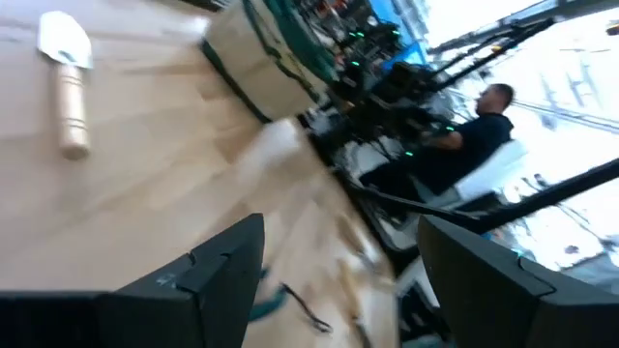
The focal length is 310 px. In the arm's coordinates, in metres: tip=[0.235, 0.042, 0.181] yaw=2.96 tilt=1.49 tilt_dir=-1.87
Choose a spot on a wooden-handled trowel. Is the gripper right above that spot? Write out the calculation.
Wooden-handled trowel: at (63, 38)
Where the gripper would land: below the image
Error right in the image ≈ -0.171 m
Error up in the image ≈ 0.214 m
Image right, in the arm's axes = (cos(yaw), sin(yaw)) = (cos(2.96), sin(2.96)) = (-0.984, 0.181)
Image up, in the arm's axes = (-sin(yaw), cos(yaw)) = (-0.181, -0.984)
Move = error right * image right + error up * image up = -0.171 * (-0.984, 0.181) + 0.214 * (-0.181, -0.984) = (0.130, -0.242) m
New position = tip + move = (0.235, 0.042) + (0.130, -0.242) = (0.365, -0.200) m
Length of the move = sqrt(0.130^2 + (-0.242)^2) = 0.275 m
Lined up (within 0.02 m)? 0.275 >= 0.02, so no
